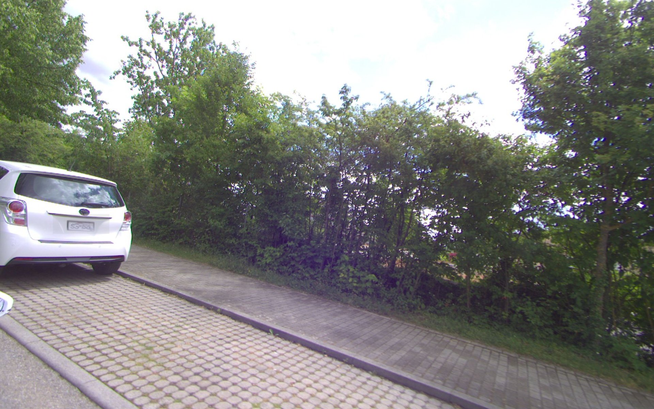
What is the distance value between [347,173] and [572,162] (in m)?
4.81

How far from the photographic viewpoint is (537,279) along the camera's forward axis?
556 cm

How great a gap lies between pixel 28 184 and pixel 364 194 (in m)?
5.50

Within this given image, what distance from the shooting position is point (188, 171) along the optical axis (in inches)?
409

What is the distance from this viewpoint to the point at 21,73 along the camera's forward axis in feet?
28.4

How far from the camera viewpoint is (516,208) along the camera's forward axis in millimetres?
6709

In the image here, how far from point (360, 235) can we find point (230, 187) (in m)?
4.05

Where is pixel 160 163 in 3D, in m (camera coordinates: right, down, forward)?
(-5.08, -1.45, 10.18)

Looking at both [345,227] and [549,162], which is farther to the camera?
[345,227]

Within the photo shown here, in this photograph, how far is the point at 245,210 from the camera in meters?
9.49

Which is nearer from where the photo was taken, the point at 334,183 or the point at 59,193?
the point at 59,193

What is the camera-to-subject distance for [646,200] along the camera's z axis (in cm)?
478

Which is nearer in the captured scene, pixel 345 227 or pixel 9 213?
pixel 9 213

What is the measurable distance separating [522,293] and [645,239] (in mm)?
1959

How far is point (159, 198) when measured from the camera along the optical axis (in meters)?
10.8

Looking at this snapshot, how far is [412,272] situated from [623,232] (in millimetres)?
3328

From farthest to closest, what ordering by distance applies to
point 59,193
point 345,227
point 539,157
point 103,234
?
point 345,227
point 539,157
point 103,234
point 59,193

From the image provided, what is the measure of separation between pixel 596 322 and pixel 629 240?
1.30 metres

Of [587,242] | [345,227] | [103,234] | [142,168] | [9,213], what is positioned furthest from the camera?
[142,168]

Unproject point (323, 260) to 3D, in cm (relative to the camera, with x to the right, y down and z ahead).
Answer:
(-12, 99, 732)

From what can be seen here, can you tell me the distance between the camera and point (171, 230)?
10.1 m

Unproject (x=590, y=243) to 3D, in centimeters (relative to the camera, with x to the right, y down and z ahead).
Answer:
(444, 49, 569)

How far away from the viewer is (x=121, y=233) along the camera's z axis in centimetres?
544
